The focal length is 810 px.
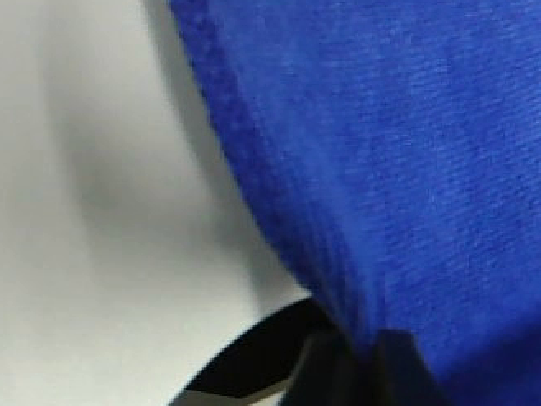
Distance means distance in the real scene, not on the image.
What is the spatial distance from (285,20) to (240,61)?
0.012 m

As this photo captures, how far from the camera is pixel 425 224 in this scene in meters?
0.157

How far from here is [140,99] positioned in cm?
13.8

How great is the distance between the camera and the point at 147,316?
14.8cm

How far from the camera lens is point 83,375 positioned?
5.73 inches

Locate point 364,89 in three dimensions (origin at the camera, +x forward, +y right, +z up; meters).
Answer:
(0.150, 0.017, 0.021)

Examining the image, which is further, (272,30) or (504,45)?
(504,45)

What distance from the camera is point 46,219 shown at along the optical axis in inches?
5.36

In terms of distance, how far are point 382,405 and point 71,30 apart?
76mm

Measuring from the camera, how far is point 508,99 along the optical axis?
166mm

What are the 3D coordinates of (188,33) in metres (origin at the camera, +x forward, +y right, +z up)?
(0.136, -0.014, 0.028)

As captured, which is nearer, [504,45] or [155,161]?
[155,161]

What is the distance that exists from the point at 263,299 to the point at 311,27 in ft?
0.174

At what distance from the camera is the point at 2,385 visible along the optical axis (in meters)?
0.140

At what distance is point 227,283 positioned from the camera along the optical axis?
0.506 ft

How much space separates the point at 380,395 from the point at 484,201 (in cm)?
7.8

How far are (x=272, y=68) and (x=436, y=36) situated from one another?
0.120 feet

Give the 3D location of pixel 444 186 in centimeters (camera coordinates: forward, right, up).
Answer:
(15.9, 3.5, 0.3)

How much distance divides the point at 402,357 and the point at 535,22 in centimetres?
9.4

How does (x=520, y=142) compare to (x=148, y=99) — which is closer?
(x=148, y=99)

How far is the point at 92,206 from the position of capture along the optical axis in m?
0.139
